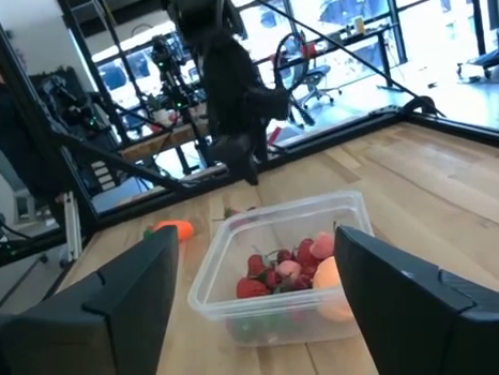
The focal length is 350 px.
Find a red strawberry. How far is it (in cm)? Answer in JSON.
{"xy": [252, 288], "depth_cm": 35.0}
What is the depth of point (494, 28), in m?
3.538
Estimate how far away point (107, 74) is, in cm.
375.6
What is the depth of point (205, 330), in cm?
37.2
